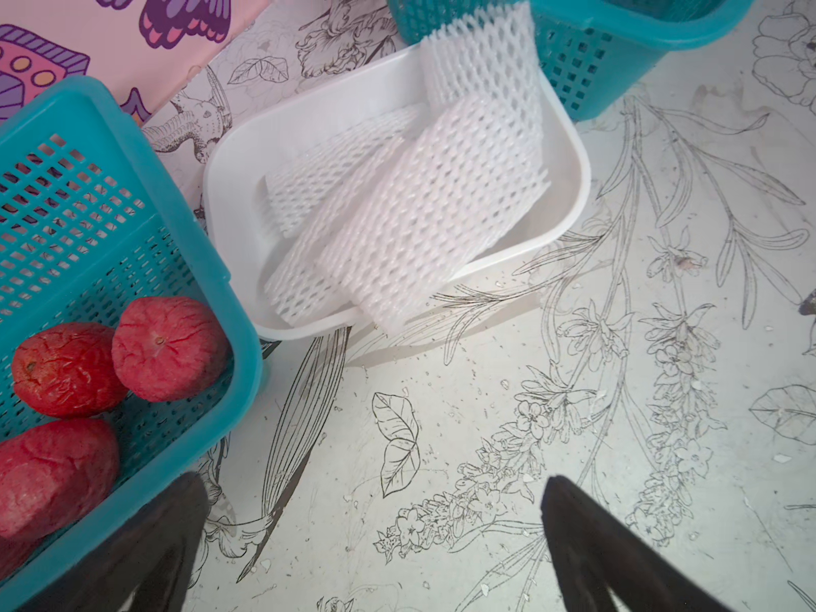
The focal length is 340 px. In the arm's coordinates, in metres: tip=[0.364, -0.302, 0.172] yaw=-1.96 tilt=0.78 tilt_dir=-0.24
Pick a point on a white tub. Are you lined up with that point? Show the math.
White tub: pixel (230, 174)
Spot straight below the gripper: (409, 445)
Offset right in the image ≈ -0.127 m
Offset up in the image ≈ 0.185 m
Image right, in the arm's axes = (cos(yaw), sin(yaw)) = (cos(-1.96), sin(-1.96)) = (-0.379, -0.925)
Image up, in the arm's axes = (-sin(yaw), cos(yaw)) = (0.925, -0.379)
Move = offset right · image right + offset up · image up = -0.127 · (-0.379, -0.925) + 0.185 · (0.925, -0.379) = (0.219, 0.047) m
New position = tip + move = (0.364, -0.302) + (0.219, 0.047) = (0.583, -0.255) m
Length of the move = √(0.219² + 0.047²) = 0.224 m
Lined up (within 0.02 m)? 0.224 ≥ 0.02, so no
